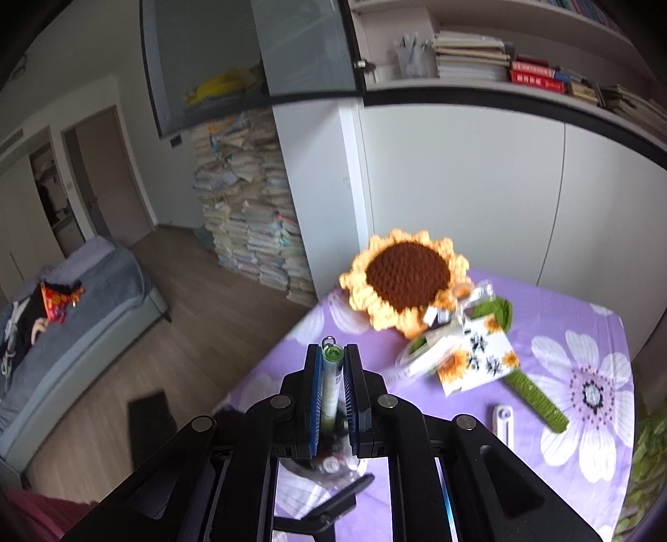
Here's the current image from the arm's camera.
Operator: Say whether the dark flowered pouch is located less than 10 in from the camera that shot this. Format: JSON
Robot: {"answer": null}
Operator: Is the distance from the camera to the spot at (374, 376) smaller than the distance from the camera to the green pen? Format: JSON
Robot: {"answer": true}
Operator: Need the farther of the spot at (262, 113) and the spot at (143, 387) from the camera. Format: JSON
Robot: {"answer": "spot at (143, 387)"}
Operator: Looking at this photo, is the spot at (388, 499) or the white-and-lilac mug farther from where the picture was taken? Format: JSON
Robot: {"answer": null}
